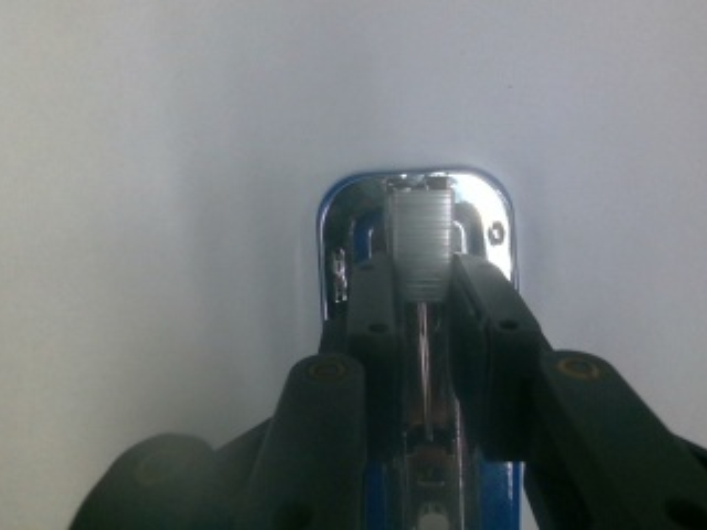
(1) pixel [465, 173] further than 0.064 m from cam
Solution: yes
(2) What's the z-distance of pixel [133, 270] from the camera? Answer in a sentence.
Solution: That's 0.157 m.
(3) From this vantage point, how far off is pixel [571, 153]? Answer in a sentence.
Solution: It's about 0.143 m away.
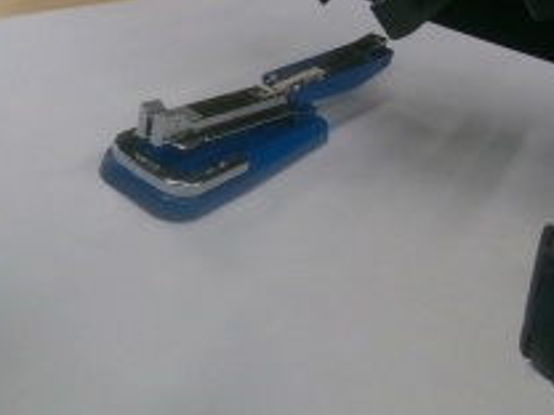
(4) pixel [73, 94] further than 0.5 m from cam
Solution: no
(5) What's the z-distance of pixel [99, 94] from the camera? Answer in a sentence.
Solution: That's 0.329 m.
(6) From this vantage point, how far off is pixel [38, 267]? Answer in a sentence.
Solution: It's about 0.208 m away.
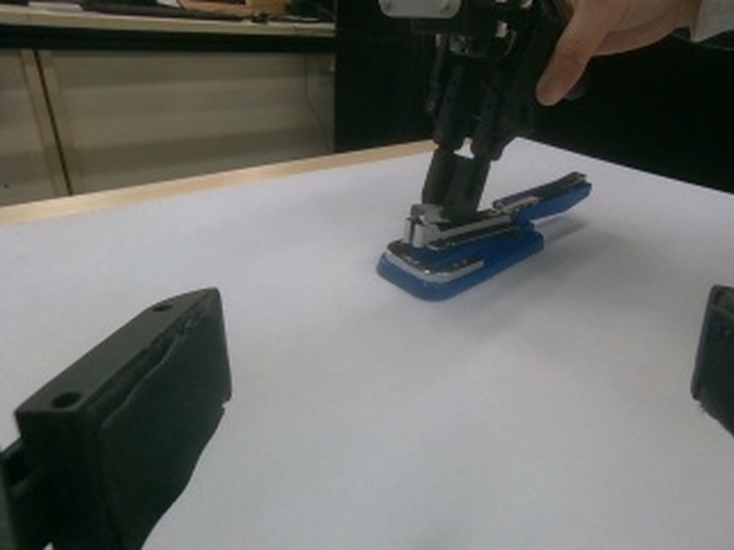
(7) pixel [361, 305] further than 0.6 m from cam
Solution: no
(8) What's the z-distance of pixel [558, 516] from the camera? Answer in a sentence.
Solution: That's 0.174 m.
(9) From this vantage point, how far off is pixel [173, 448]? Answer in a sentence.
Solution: It's about 0.076 m away.
